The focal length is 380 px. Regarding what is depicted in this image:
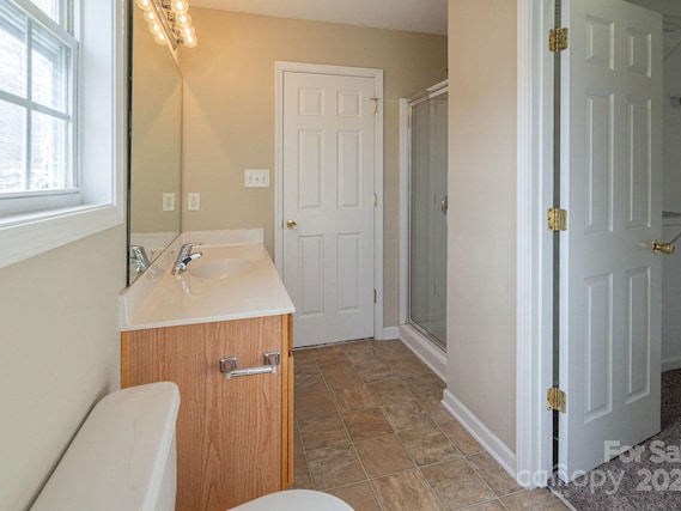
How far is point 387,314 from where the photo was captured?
10.1 ft

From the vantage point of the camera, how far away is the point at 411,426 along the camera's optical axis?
1.91 metres

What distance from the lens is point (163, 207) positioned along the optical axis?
190 cm

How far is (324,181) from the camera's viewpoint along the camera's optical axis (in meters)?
2.87

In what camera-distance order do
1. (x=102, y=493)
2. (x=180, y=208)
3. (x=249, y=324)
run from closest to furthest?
1. (x=102, y=493)
2. (x=249, y=324)
3. (x=180, y=208)

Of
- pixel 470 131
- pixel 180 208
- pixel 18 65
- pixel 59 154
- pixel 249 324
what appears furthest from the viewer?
pixel 180 208

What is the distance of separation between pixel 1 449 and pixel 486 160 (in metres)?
1.74

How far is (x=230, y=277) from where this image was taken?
177 centimetres

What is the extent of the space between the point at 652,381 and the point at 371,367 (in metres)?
1.49

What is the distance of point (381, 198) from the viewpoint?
2985mm

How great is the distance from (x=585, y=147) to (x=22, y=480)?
1.83m

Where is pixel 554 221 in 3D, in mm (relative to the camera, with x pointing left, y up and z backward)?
(-808, 126, -1439)

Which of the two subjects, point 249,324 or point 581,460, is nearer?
point 249,324

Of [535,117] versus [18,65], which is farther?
[535,117]

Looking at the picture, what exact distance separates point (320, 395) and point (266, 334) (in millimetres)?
1108

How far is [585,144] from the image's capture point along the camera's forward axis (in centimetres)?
145

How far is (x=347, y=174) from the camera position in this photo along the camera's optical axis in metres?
2.91

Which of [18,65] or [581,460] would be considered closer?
[18,65]

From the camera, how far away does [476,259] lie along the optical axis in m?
1.78

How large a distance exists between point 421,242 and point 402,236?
181mm

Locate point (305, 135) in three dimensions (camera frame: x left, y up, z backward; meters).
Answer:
(0.25, 0.87, -2.81)

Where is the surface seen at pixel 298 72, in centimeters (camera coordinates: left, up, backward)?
(30, 131, -275)

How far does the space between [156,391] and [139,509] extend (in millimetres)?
377
